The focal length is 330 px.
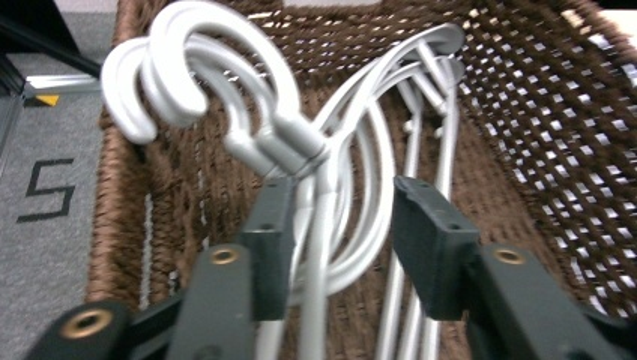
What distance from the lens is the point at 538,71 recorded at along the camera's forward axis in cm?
22.8

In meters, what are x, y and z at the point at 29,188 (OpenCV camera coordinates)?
(-0.770, 0.021, 0.859)

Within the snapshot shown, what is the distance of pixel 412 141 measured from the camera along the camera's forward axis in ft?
0.871

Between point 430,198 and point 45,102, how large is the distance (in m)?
1.306

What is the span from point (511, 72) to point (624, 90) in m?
0.081

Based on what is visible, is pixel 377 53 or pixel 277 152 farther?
pixel 377 53

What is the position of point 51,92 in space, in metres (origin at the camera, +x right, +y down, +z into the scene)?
(-0.871, -0.288, 1.055)

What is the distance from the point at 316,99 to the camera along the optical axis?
0.284m

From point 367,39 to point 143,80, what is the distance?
0.213 metres

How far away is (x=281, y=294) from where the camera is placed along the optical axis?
77 mm

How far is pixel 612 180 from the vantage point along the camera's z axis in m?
0.192

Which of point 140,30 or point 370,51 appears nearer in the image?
point 140,30

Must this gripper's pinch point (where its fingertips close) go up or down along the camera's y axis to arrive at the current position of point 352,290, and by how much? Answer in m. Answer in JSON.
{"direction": "down", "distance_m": 0.062}

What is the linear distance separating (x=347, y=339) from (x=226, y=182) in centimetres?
13.1

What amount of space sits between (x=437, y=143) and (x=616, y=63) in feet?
0.397

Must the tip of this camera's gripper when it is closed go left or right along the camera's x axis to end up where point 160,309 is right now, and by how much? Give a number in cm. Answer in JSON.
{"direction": "left", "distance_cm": 4.0}

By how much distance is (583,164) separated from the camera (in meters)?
0.207

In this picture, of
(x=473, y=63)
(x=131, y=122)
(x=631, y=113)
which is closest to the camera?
(x=131, y=122)

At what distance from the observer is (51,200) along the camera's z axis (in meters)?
0.851

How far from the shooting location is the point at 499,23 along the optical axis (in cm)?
25.4

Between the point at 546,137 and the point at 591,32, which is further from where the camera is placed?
the point at 546,137

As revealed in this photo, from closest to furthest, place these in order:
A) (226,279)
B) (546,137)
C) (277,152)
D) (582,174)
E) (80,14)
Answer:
(226,279)
(277,152)
(582,174)
(546,137)
(80,14)

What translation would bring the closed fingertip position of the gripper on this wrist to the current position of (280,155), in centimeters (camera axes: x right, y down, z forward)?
(-2.6, -1.8, 2.7)

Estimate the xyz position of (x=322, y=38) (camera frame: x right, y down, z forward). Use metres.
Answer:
(0.003, -0.118, 0.269)

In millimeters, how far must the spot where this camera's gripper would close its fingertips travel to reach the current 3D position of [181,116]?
66

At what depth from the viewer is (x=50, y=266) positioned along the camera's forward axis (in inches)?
29.99

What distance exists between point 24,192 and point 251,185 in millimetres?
953
